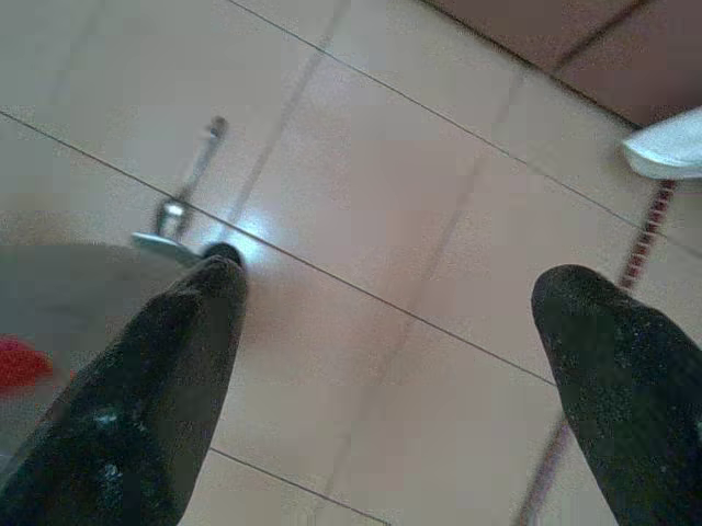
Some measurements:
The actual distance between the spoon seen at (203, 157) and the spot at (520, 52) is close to 49 centimeters.
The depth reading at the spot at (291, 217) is 65 centimeters.
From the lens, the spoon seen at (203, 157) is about 62 centimeters away.
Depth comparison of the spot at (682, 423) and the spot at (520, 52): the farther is the spot at (520, 52).
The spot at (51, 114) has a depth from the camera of 59 centimeters.
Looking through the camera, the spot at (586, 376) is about 8 centimeters away.
